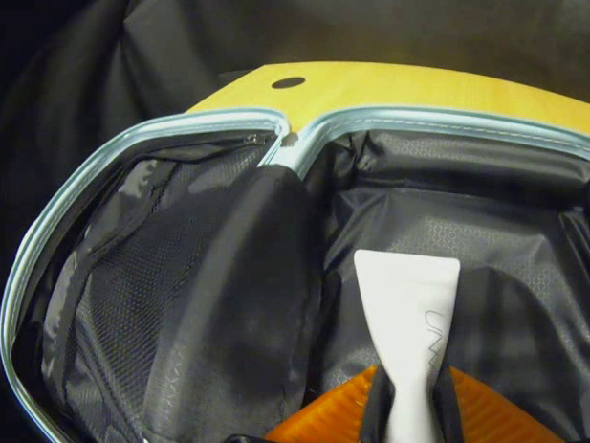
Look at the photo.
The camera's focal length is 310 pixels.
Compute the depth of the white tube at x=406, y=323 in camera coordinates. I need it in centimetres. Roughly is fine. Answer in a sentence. It's about 13 centimeters away.
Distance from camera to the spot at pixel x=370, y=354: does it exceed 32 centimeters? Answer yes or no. no
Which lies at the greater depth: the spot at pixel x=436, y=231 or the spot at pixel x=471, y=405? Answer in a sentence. I think the spot at pixel x=436, y=231.
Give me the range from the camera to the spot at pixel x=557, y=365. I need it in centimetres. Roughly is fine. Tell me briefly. Roughly 10 centimeters from the viewpoint.
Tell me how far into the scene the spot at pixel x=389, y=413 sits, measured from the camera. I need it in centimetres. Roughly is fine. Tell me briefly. Maybe 9 centimeters.
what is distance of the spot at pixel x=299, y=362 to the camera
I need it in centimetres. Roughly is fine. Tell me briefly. Close to 13 centimeters.
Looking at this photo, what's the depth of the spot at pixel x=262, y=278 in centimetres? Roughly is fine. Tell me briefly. 13 centimeters, roughly.
